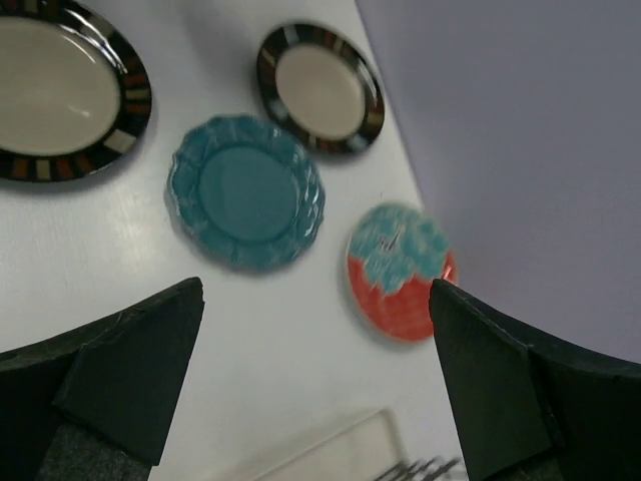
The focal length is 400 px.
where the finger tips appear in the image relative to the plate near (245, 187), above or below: below
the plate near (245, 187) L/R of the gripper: left
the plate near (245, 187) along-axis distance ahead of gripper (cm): 29.6
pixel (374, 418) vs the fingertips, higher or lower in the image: lower
